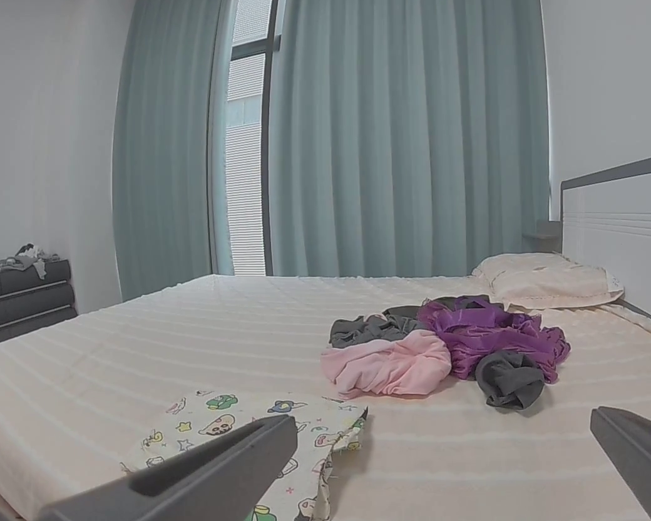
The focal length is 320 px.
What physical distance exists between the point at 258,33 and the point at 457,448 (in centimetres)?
275.9

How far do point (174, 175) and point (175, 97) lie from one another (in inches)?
23.80

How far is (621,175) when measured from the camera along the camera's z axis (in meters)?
0.706

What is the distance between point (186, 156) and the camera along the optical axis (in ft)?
7.798

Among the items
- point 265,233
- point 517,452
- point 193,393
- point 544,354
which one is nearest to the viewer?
point 517,452

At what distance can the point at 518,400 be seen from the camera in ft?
1.332

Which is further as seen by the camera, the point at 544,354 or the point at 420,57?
the point at 420,57

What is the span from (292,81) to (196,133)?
812 millimetres

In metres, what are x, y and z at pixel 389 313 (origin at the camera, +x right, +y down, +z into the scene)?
(0.154, 0.131, 0.788)

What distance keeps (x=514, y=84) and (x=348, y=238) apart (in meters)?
1.358

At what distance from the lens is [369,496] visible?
32.3 centimetres

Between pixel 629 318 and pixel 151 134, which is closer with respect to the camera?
pixel 629 318

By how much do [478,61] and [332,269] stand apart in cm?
154.8

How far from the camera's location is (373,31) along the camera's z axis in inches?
69.66

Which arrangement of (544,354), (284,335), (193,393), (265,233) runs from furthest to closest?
(265,233) → (284,335) → (193,393) → (544,354)

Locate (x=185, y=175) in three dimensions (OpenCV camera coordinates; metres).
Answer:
(-1.053, -0.603, 2.398)

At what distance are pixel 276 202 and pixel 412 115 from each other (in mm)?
1011

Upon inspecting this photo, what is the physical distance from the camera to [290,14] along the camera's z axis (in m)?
1.956

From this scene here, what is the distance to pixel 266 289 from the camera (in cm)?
152.4

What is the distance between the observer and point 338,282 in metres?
1.599

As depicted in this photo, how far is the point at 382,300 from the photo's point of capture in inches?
45.47

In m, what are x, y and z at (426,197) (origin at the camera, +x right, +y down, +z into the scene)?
(0.565, -0.364, 1.775)

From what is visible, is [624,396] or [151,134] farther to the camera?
[151,134]
